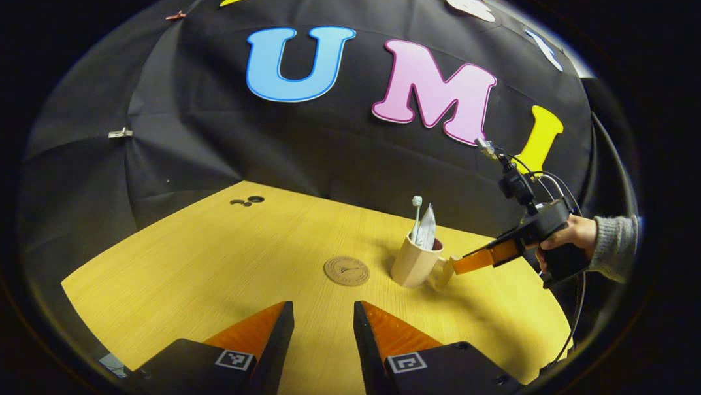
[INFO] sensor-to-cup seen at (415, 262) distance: 13.3 inches
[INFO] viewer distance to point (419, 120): 20.9 inches
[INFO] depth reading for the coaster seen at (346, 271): 14.4 inches
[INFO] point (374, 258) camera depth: 16.7 inches
